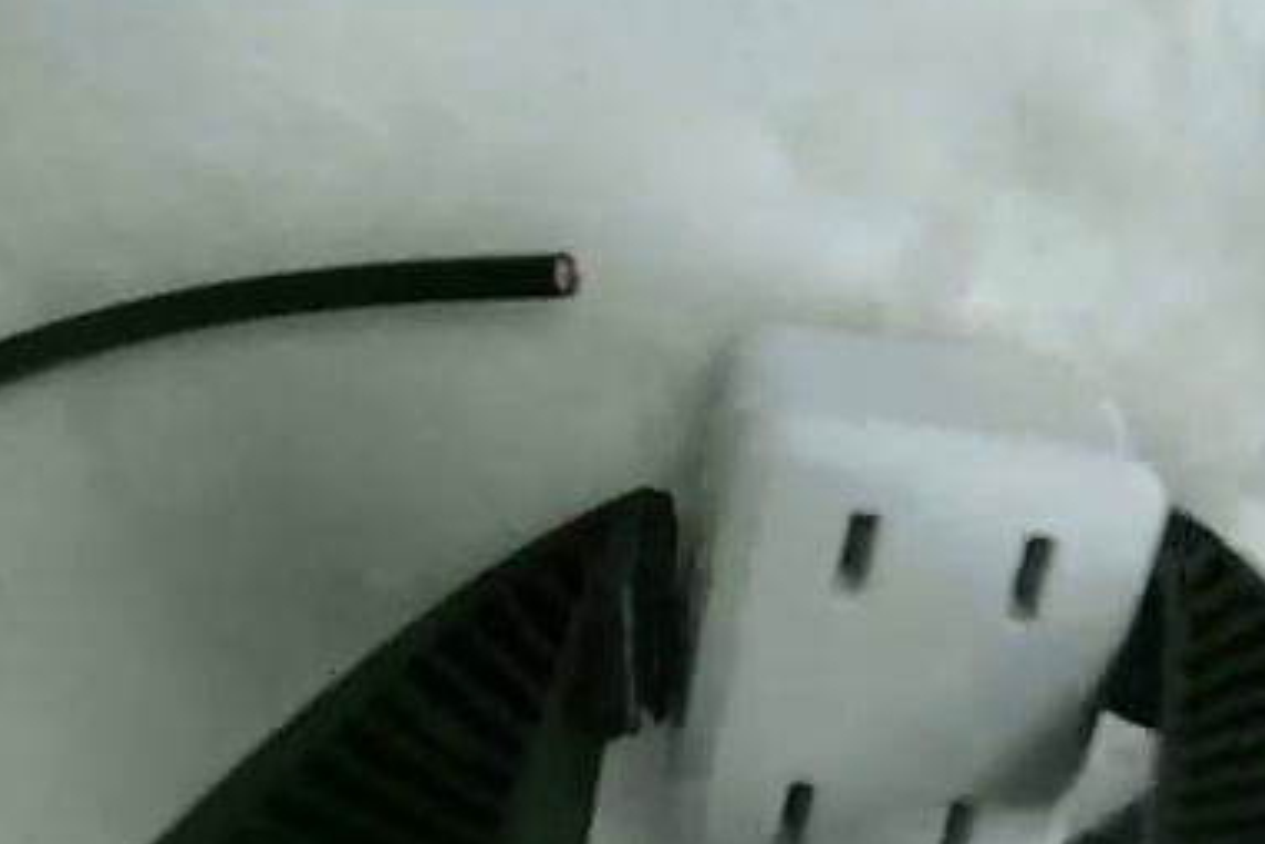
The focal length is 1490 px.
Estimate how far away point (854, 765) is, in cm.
11.9
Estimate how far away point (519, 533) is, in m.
0.135
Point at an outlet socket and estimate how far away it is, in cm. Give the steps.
Location: (911, 722)
Opposite edges: (695, 661), (1090, 710)
Size in the image = √((1090 - 695)² + (710 - 661)²) = 398 px
Actual size ≈ 3.1 cm
Distance from the camera = focal length · actual size / size in the image = 1490 · 3.1 / 398 = 11.6 cm
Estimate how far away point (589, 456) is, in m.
0.130
